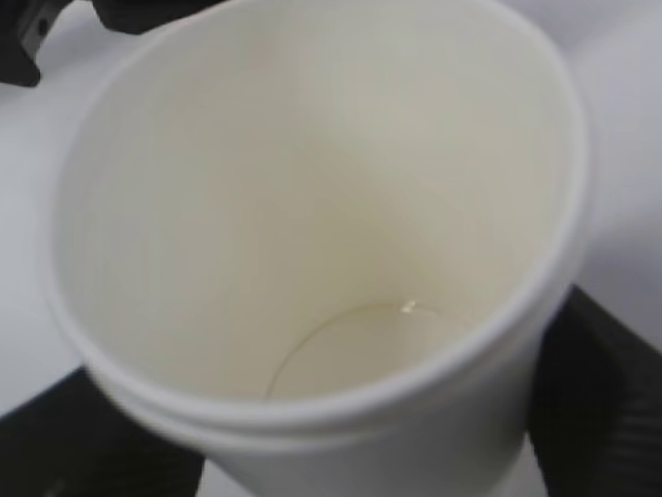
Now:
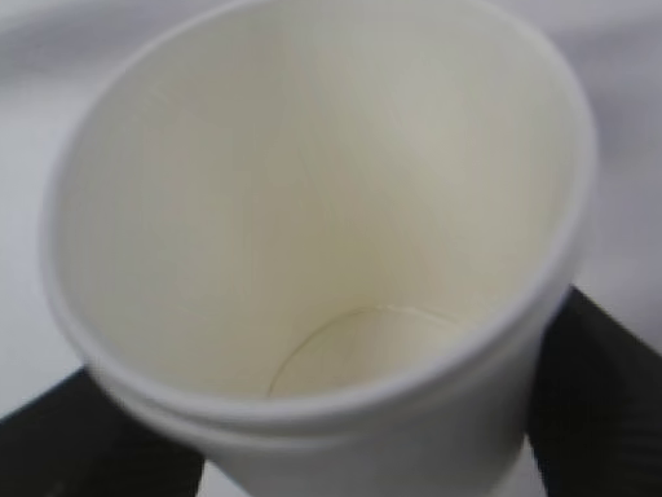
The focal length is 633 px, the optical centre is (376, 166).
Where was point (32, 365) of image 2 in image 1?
[8, 352]
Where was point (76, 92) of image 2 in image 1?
[15, 117]
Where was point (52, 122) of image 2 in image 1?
out of view
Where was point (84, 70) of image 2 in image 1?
[20, 97]
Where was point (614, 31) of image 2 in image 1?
out of view
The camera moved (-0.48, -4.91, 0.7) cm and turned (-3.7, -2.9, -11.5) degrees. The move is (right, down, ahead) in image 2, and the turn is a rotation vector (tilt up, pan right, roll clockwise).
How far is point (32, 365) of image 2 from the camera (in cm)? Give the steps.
Same point in image 1: (8, 352)
Lens distortion: small
Without the rotation = (8, 352) rotated by (3.7, 2.9, 11.5) degrees = (30, 234)
Disparity in y = 234 - 365 = -131 px
Pixels from centre = 234 - 166 = 68 px
Depth = (focal length * move down - pixels from centre * move ahead) / disparity = (633 * (-4.91) - 68 * 0.7) / (-131) = (-3108.03 - 47.6) / (-131) = -3155.63 / (-131) = 24.1 cm
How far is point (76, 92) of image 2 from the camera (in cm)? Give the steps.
Same point in image 1: (15, 117)
Lens distortion: small
Without the rotation = (15, 117) rotated by (3.7, 2.9, 11.5) degrees = (73, 11)
Disparity in y = 11 - 92 = -81 px
Pixels from centre = 11 - 166 = -155 px
Depth = (focal length * move down - pixels from centre * move ahead) / disparity = (633 * (-4.91) - (-155) * 0.7) / (-81) = (-3108.03 - (-108.5)) / (-81) = -2999.53 / (-81) = 37.0 cm
